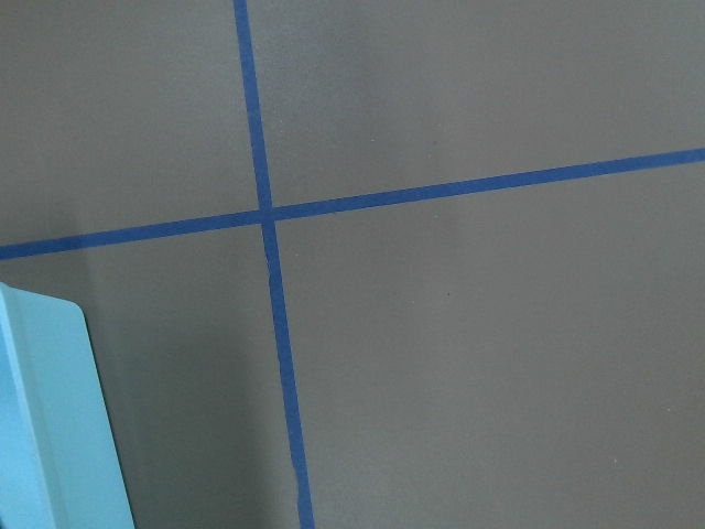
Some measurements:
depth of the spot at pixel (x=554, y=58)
~40.0 cm
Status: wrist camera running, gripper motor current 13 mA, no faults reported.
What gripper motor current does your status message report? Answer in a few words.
13 mA
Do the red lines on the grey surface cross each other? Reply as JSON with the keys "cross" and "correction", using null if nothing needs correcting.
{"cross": true, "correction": "The lines are blue, not red."}
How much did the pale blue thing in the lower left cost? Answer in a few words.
Can't tell from the photo.
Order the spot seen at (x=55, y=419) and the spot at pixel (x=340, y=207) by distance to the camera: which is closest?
the spot seen at (x=55, y=419)
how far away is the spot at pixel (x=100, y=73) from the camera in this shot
~38.7 cm
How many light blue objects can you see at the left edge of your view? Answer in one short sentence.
I can see one light blue object there.
